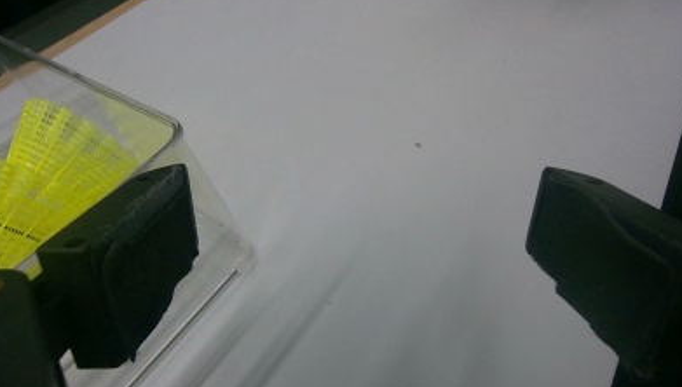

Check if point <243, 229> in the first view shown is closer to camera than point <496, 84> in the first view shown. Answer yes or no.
Yes

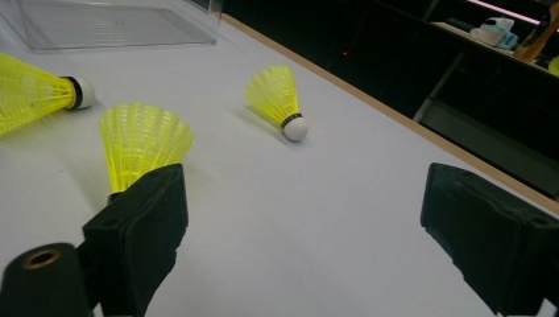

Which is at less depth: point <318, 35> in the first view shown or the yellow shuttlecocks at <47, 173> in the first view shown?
The yellow shuttlecocks at <47, 173> in the first view shown

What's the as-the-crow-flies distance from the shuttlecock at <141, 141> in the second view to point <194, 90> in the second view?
Roughly 6.8 inches

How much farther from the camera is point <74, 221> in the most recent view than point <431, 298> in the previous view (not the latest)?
1.0 inches

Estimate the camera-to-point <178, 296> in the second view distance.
Roughly 6.4 inches

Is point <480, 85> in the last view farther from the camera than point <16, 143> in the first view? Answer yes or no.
Yes

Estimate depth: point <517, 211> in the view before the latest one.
Roughly 6.8 inches

